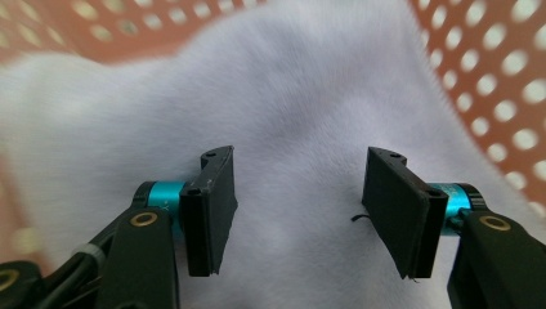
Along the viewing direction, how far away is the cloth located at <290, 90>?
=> about 16.6 cm
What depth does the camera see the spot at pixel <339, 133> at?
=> about 17.1 cm
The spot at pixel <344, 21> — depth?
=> about 18.1 cm
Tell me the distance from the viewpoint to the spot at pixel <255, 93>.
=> about 16.2 cm
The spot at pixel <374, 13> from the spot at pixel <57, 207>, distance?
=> about 20.8 cm
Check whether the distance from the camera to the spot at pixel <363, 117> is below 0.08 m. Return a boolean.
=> false
